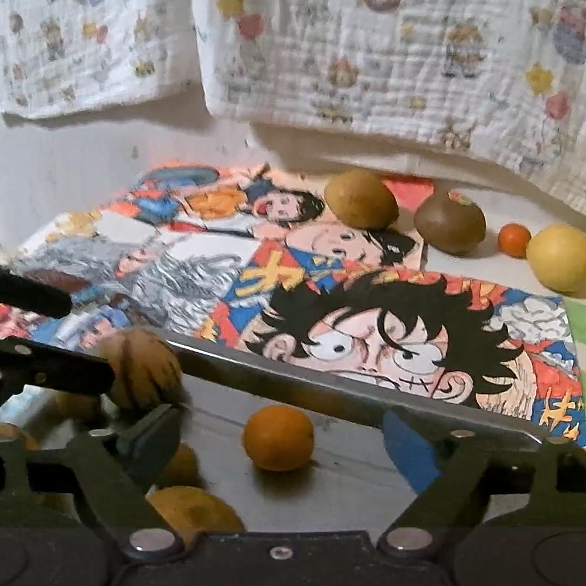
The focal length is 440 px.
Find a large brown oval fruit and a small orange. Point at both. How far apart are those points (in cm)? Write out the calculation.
Large brown oval fruit: at (359, 198), depth ≈ 39.3 cm
Small orange: at (278, 439), depth ≈ 20.1 cm
Difference in the image plane ≈ 17.9 cm
Depth difference = 39.3 − 20.1 = 19.2 cm
Total distance = √(difference in the image plane² + depth difference²) = √(17.9² + 19.2²) = 26.2 cm
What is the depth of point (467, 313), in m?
0.30
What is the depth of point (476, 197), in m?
0.44
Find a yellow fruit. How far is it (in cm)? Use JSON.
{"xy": [561, 254], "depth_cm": 30.0}
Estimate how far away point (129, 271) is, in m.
0.38
